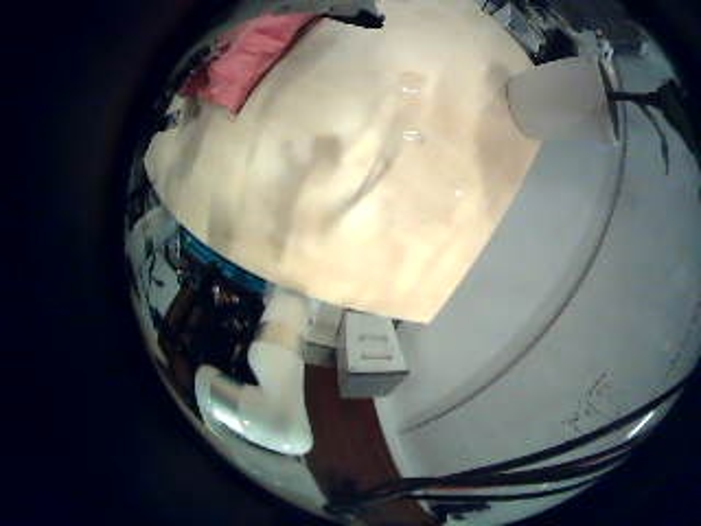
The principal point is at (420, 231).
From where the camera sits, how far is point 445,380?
721 mm

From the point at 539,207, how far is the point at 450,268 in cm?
66.3

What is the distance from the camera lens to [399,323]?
1.298 m

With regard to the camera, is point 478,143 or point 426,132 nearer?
point 426,132

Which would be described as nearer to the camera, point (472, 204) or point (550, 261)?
point (472, 204)

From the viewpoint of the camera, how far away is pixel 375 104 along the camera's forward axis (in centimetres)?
20.6

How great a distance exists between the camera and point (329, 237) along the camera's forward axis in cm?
25.6

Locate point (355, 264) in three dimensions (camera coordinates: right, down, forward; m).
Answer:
(-0.119, 0.060, 0.289)

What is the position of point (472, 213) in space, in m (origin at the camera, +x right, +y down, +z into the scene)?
(0.110, -0.038, 0.339)

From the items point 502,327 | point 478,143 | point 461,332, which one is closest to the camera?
point 478,143

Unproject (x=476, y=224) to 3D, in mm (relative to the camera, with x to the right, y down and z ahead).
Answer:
(124, -15, 353)

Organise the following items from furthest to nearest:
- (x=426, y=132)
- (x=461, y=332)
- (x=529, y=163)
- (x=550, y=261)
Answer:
(x=461, y=332) → (x=550, y=261) → (x=529, y=163) → (x=426, y=132)

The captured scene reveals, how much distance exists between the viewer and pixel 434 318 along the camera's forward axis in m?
1.006

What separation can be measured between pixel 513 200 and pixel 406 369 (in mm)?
1241

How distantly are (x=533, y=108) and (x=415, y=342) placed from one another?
1354mm

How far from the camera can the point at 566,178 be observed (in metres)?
0.620

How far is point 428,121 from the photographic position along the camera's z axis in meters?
0.242

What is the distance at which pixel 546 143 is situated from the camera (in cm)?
75.4

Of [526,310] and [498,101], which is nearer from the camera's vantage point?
[498,101]

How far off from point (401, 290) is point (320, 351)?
63.38 inches

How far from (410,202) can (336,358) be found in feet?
5.832

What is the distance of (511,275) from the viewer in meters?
0.718

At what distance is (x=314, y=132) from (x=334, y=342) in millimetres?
1744
